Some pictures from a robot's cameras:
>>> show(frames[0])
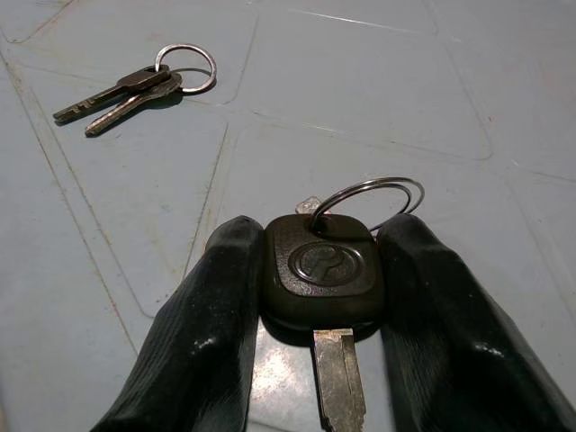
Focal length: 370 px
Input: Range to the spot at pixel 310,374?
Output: From where the picture was taken, the spot at pixel 310,374 is about 85 mm away.
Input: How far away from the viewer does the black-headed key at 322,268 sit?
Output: The estimated depth of the black-headed key at 322,268 from the camera is 93 mm.
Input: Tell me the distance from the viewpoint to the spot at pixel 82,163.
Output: From where the picture was taken, the spot at pixel 82,163 is about 125 mm away.
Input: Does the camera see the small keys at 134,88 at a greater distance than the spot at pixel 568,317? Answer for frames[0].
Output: Yep
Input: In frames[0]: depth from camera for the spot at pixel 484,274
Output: The z-distance from the camera to the spot at pixel 484,274 is 109 mm.
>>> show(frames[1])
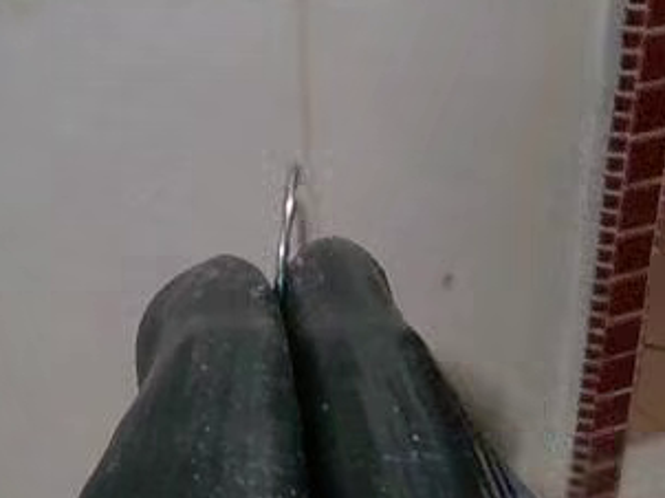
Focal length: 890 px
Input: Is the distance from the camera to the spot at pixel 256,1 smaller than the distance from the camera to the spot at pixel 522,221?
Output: Yep
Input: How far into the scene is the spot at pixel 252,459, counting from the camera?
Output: The z-distance from the camera to the spot at pixel 252,459 is 61 mm.
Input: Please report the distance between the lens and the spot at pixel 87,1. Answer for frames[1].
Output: The depth of the spot at pixel 87,1 is 662 mm.
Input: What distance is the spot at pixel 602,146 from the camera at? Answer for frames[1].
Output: The spot at pixel 602,146 is at a depth of 889 mm.
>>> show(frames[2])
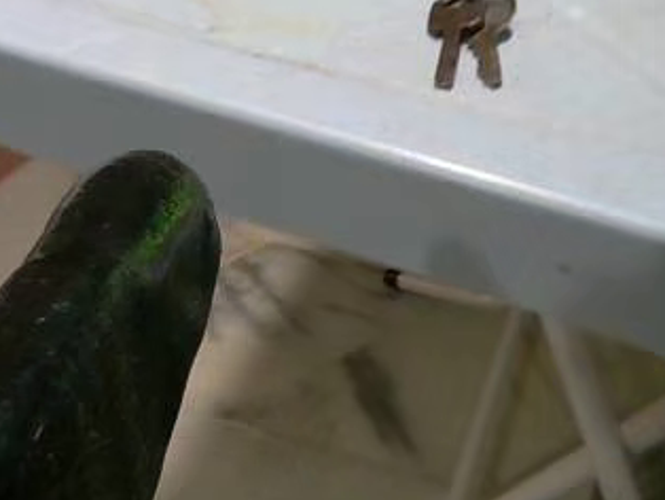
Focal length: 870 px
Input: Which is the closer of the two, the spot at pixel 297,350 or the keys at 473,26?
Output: In this photo, of the spot at pixel 297,350 and the keys at 473,26, the one closer to the camera is the keys at 473,26.
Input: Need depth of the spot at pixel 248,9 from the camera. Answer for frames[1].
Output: The range from the camera to the spot at pixel 248,9 is 716 mm.
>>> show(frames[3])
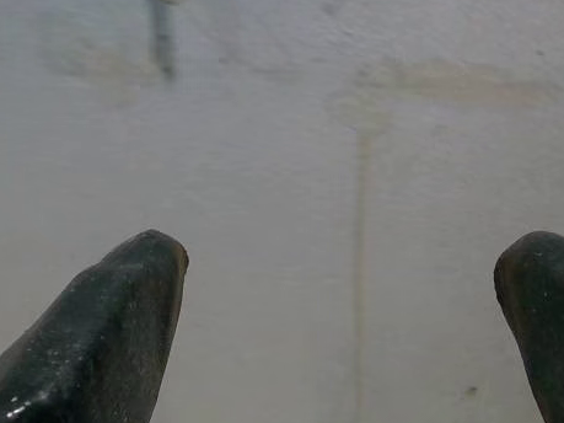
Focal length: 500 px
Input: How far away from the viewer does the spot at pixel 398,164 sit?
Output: Measured from the camera, the spot at pixel 398,164 is 398 mm away.
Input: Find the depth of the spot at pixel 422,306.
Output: The distance from the camera to the spot at pixel 422,306 is 461 mm.
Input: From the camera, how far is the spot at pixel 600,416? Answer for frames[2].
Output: Measured from the camera, the spot at pixel 600,416 is 520 mm away.
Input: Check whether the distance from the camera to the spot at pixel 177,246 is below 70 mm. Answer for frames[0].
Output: Nope
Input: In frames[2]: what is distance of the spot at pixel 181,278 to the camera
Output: The photo places the spot at pixel 181,278 at a depth of 93 mm.
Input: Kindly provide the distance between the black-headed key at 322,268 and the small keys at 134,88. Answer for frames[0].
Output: The real-world distance between the black-headed key at 322,268 and the small keys at 134,88 is approximately 109 mm.
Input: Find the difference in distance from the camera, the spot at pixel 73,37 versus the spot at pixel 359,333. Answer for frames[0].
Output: The offset in depth of the spot at pixel 73,37 relative to the spot at pixel 359,333 is 82 mm.
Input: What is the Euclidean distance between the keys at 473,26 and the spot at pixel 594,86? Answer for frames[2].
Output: The 3D distance between the keys at 473,26 and the spot at pixel 594,86 comes to 45 mm.
